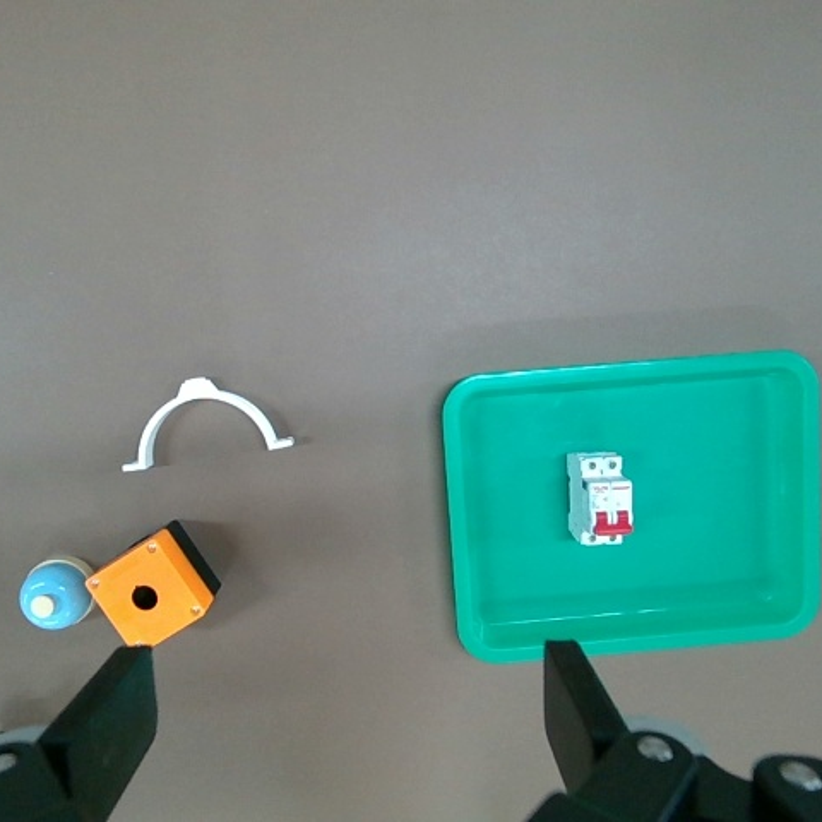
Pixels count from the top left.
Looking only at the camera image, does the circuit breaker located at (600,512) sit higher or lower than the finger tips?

Higher.

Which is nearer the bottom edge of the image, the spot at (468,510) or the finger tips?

The finger tips.

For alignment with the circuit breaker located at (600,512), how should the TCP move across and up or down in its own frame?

Right by 183 millimetres, down by 65 millimetres.

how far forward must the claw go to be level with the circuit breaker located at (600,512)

370 millimetres.

